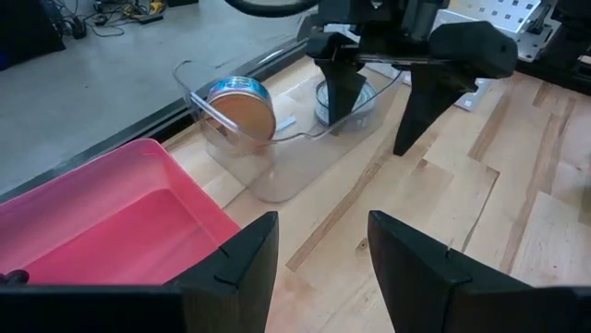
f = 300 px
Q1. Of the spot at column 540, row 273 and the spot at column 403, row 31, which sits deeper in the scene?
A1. the spot at column 540, row 273

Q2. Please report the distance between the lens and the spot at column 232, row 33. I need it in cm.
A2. 243.0 cm

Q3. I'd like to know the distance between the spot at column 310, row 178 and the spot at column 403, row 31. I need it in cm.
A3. 17.7 cm

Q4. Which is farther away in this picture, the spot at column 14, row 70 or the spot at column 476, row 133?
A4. the spot at column 14, row 70

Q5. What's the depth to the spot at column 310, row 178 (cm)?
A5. 34.7 cm

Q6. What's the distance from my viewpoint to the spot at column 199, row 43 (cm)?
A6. 231.5 cm

